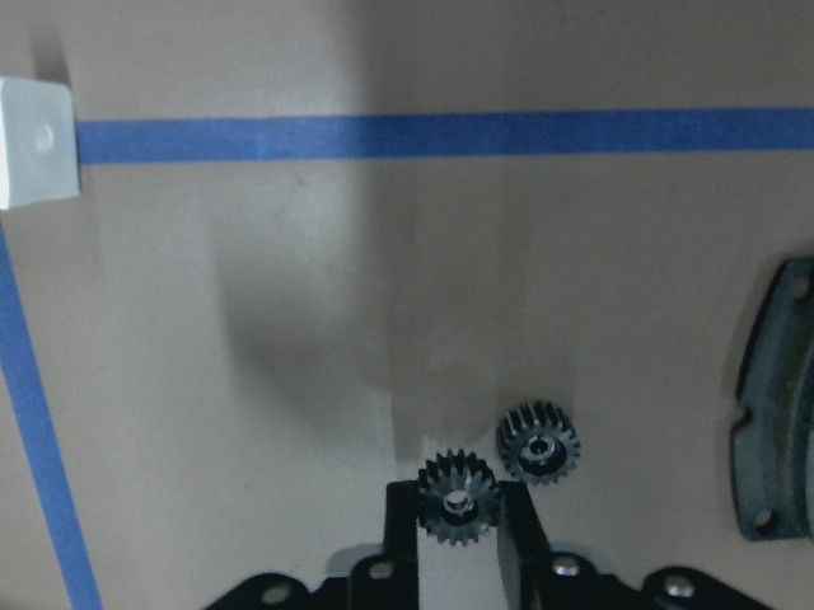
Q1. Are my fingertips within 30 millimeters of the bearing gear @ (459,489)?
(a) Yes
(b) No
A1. a

